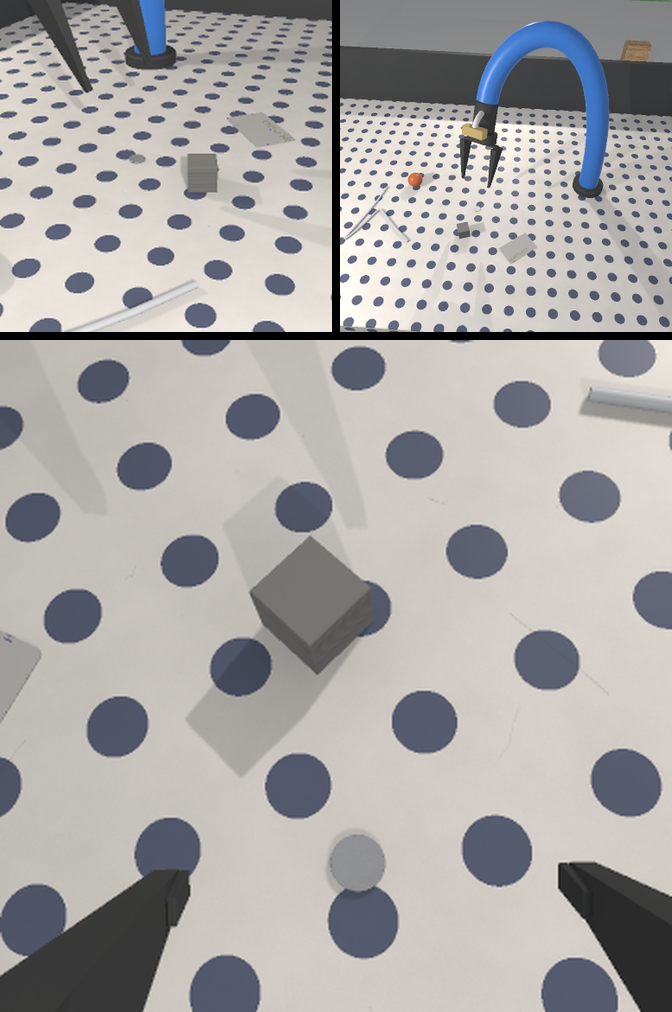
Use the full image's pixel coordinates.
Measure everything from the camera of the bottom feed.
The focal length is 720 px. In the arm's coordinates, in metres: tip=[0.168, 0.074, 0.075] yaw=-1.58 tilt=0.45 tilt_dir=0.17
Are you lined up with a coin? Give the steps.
Coin: at (357, 863)
Where the gripper would land: (380, 895)
Gap right in the picture ≈ -0.008 m
Gap up in the picture ≈ 0.010 m
Picture right, in the arm's axes = (cos(yaw), sin(yaw)) = (cos(-1.58), sin(-1.58)) = (-0.009, -1.000)
Picture up, in the arm's axes = (-sin(yaw), cos(yaw)) = (1.000, -0.009)
Move = gap right × picture right + gap up × picture up = -0.008 × (-0.009, -1.000) + 0.010 × (1.000, -0.009) = (0.010, 0.008) m
Target = tip + move = (0.168, 0.074) + (0.010, 0.008) = (0.178, 0.082) m
Length of the move = √(0.010² + 0.008²) = 0.013 m
Lined up (within 0.02 m)? 0.013 < 0.02, so yes
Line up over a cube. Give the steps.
Cube: at (314, 603)
Where the gripper would land: (380, 895)
Gap right in the picture ≈ -0.018 m
Gap up in the picture ≈ 0.092 m
Picture right, in the arm's axes = (cos(yaw), sin(yaw)) = (cos(-1.58), sin(-1.58)) = (-0.009, -1.000)
Picture up, in the arm's axes = (-sin(yaw), cos(yaw)) = (1.000, -0.009)
Move = gap right × picture right + gap up × picture up = -0.018 × (-0.009, -1.000) + 0.092 × (1.000, -0.009) = (0.092, 0.017) m
Target = tip + move = (0.168, 0.074) + (0.092, 0.017) = (0.260, 0.091) m
Length of the move = √(0.092² + 0.017²) = 0.094 m
Lined up before moving (within 0.02 m)? 0.094 ≥ 0.02, so no
